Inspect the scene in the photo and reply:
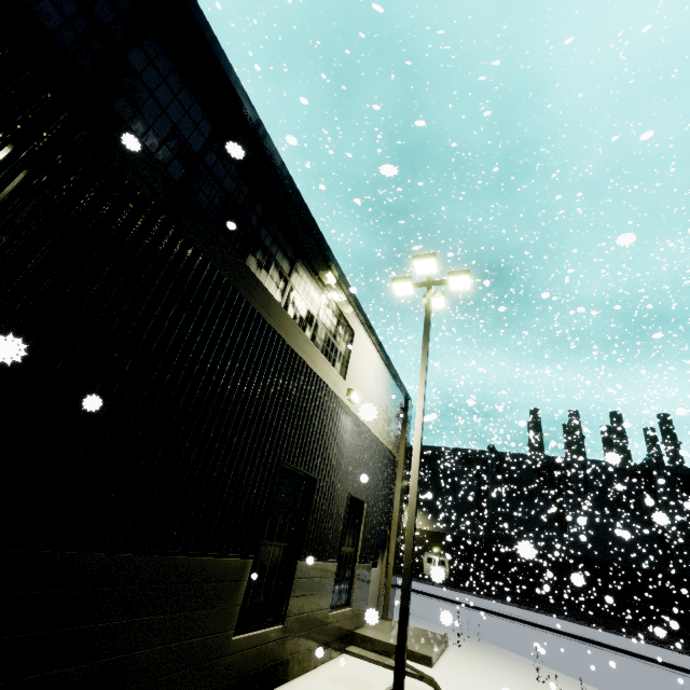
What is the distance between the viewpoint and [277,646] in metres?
5.92

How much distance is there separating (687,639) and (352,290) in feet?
129

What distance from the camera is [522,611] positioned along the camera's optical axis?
23688mm

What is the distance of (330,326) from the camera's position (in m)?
8.53

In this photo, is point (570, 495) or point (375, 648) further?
point (570, 495)

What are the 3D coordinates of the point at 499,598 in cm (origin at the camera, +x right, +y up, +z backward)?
(1303, -2138, -2905)

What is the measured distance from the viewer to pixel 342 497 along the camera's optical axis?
8.52 meters

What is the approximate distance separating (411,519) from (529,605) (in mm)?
29621

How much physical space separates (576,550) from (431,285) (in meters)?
43.4

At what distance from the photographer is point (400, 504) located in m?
12.7

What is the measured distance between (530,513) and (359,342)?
144 ft

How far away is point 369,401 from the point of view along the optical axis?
414 inches

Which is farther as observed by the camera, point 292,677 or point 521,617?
point 521,617

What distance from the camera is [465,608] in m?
21.5

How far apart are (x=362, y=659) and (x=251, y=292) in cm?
885

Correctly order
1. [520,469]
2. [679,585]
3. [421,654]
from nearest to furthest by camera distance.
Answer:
1. [421,654]
2. [679,585]
3. [520,469]

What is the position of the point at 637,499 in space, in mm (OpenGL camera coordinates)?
(33116, -17503, -39031)

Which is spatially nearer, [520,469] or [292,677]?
[292,677]

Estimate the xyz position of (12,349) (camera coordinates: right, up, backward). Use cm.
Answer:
(-202, -3, -210)

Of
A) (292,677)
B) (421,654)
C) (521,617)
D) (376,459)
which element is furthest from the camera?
(521,617)

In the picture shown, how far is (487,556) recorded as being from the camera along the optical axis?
41.2 meters

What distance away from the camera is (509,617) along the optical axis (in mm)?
20359

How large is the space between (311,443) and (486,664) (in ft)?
26.9
